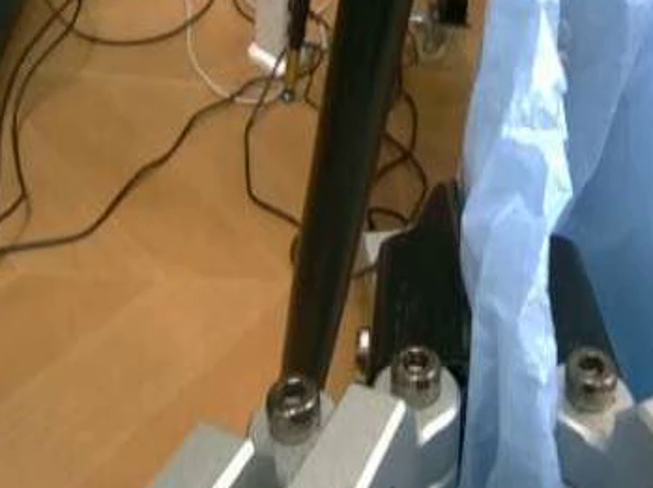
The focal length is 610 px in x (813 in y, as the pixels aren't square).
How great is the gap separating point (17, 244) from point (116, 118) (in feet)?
0.86

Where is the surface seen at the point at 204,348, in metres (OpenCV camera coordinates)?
(-0.167, 0.112, 0.911)

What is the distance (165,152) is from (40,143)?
20.4 centimetres

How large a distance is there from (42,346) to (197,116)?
0.44 m

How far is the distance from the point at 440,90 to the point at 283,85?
348 millimetres

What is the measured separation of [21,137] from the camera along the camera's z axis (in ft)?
3.68

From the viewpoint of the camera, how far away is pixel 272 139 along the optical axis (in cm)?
118.2

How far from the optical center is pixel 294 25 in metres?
1.17

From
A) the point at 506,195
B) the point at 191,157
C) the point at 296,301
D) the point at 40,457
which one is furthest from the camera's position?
the point at 191,157

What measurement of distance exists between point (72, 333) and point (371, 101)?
2.164ft

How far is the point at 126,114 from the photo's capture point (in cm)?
117.6

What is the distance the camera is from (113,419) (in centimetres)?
84.2

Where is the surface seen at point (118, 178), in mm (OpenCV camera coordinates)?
(-341, -84, 1085)

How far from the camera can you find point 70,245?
1.00 meters

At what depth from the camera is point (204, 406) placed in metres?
0.86

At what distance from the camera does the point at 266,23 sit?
1.26 metres

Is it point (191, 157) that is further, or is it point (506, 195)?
point (191, 157)

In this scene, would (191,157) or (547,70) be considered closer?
(547,70)

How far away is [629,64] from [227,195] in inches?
39.33

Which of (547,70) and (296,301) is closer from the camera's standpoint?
(547,70)

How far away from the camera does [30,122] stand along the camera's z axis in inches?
44.98

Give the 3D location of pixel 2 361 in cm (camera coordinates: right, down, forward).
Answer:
(-42.1, 11.6, 87.8)

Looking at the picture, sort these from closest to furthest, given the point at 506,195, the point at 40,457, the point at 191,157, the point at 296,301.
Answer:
the point at 506,195 < the point at 296,301 < the point at 40,457 < the point at 191,157
